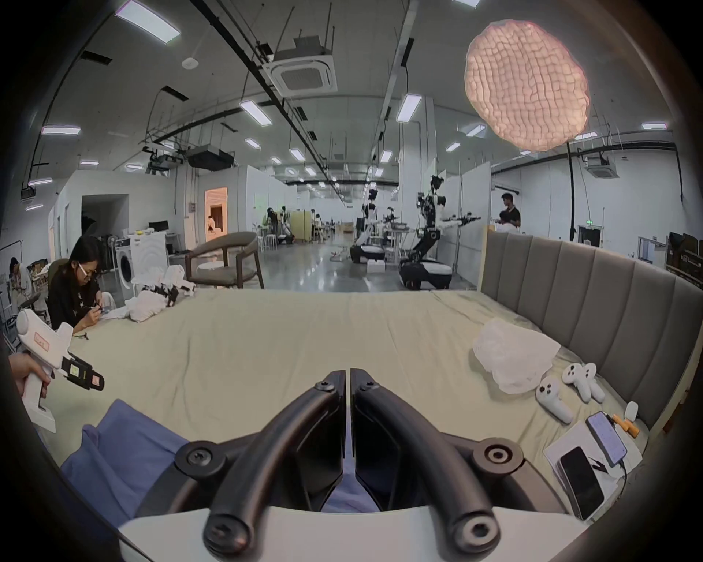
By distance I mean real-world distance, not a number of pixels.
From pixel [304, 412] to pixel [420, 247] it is 2.75 meters.
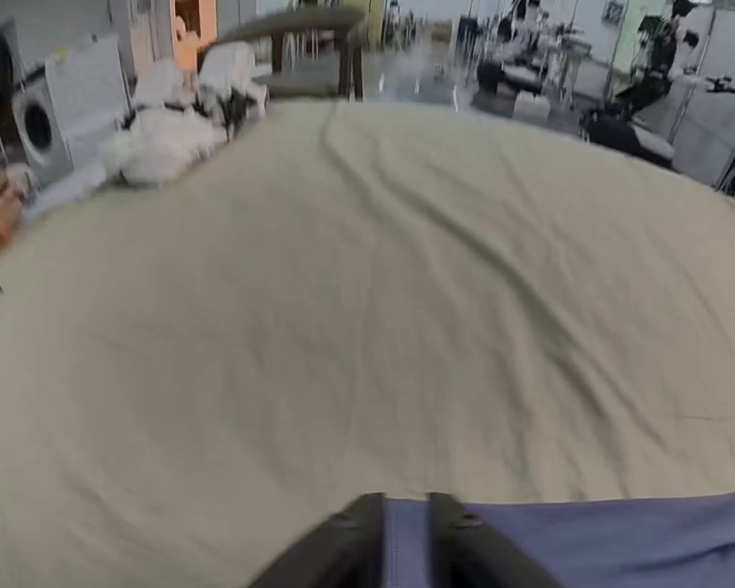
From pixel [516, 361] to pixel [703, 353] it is 0.23 meters.
